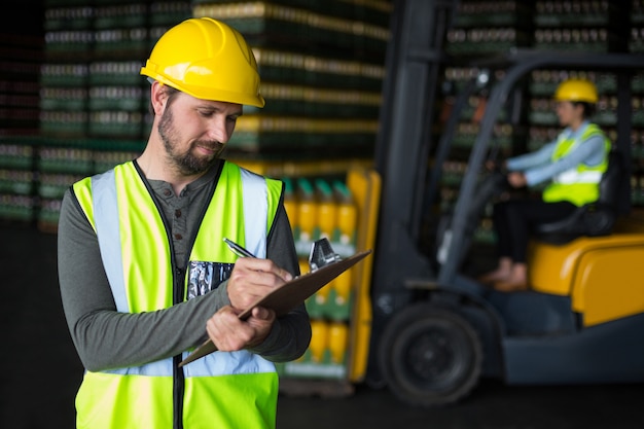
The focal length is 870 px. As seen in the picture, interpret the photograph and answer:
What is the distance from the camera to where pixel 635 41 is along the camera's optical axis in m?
10.0

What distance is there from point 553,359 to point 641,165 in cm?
510

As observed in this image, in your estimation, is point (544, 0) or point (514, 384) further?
point (544, 0)

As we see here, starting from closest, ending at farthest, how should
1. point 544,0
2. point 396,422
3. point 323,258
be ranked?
point 323,258 < point 396,422 < point 544,0

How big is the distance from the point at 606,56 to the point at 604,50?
4693mm

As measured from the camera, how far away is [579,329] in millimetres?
5480

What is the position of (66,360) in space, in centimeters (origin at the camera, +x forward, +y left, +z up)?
(636, 186, -106)

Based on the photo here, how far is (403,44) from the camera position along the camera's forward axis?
5660mm

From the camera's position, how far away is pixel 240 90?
1863 millimetres

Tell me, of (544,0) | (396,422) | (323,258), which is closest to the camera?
(323,258)

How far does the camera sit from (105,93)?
1170 centimetres

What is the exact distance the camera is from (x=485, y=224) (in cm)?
1030

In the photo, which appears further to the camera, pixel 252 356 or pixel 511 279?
pixel 511 279

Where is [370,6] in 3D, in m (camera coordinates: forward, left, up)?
(10.38, -0.58, 2.47)

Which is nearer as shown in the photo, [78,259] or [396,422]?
[78,259]

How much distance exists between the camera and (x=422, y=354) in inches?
221

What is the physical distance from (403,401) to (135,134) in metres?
7.08

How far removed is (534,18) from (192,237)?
9087mm

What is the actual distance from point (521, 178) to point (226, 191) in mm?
3671

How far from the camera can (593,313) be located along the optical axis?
5453mm

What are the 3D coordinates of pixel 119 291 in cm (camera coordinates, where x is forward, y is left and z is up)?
(182, 42, -16)

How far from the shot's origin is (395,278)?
5.80 meters

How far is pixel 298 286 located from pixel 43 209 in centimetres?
1095
